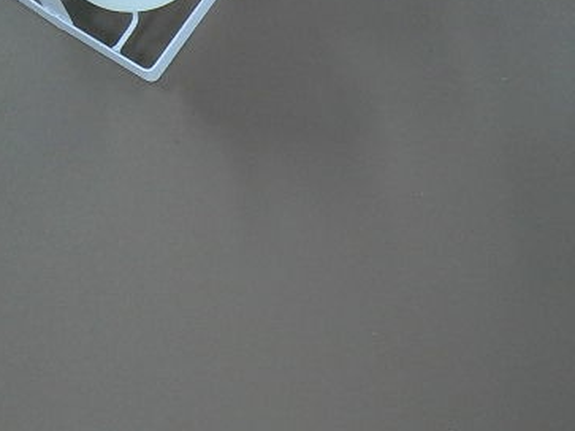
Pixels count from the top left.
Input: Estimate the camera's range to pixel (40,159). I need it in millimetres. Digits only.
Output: 446
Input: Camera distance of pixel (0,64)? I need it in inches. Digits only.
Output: 18.2
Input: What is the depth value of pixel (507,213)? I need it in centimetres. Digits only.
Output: 43.8
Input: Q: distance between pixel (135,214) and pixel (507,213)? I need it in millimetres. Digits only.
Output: 221
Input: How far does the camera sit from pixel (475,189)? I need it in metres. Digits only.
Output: 0.442
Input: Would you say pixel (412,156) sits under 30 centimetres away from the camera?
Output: no
